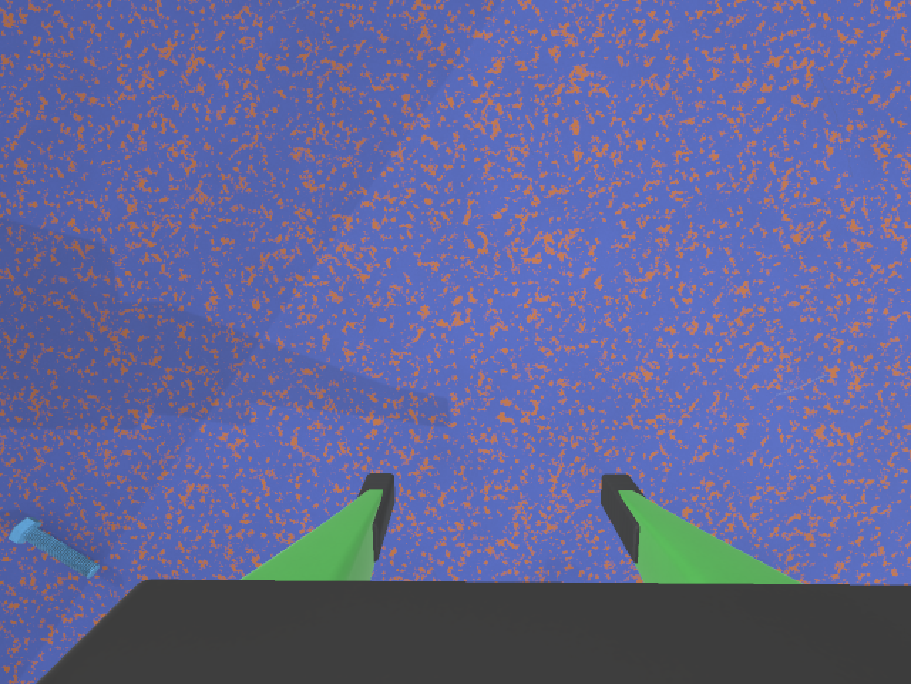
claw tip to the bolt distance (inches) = 7
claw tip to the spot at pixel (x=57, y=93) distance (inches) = 9
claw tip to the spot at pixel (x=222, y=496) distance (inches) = 5
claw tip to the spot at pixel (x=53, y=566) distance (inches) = 8
